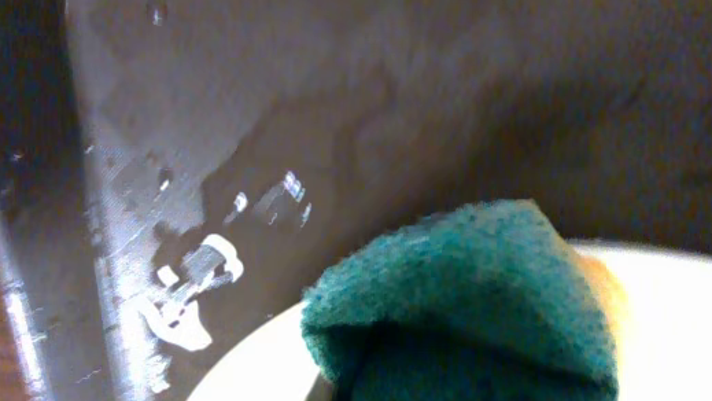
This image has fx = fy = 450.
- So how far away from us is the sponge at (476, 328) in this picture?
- 8.2 centimetres
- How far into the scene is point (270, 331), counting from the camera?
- 11.1 centimetres
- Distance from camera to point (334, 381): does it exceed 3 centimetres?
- Yes
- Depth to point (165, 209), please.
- 10.6 centimetres
